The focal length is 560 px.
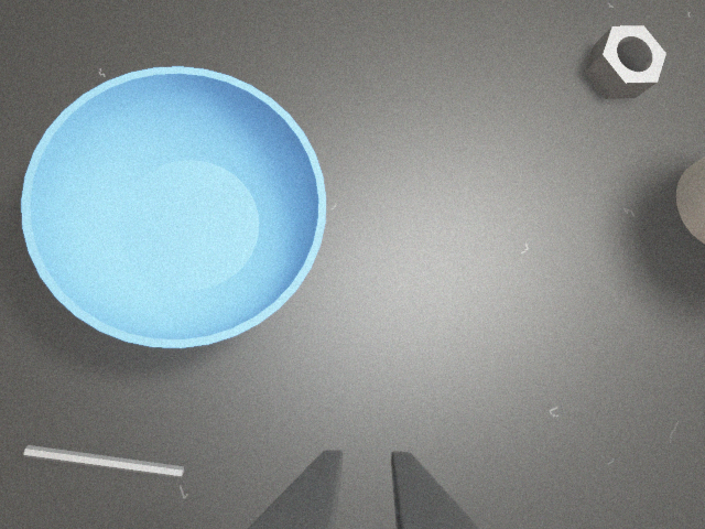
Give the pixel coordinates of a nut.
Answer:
(636, 56)

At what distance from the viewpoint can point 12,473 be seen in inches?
8.63

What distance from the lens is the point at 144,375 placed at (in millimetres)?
234

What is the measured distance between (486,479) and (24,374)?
200mm

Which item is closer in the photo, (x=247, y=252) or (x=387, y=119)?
(x=247, y=252)

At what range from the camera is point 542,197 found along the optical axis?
0.927 ft

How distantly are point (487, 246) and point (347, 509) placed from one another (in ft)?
0.45

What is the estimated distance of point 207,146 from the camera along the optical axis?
250mm

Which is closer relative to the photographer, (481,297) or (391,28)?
(481,297)

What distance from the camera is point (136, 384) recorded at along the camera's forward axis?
9.18 inches

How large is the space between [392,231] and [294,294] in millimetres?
55

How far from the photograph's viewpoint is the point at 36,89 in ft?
0.82

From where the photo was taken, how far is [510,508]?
249mm

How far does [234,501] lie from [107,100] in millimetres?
170

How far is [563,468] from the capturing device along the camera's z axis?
25.6 cm

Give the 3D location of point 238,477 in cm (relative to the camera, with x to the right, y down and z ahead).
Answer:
(-4.7, 8.8, 23.3)

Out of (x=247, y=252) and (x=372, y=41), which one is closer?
(x=247, y=252)

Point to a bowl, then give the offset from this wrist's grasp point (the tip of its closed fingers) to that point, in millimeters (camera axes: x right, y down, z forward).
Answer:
(173, 207), offset (-82, -70, 116)

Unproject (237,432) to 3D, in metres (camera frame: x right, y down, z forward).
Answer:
(-0.048, 0.071, 0.236)
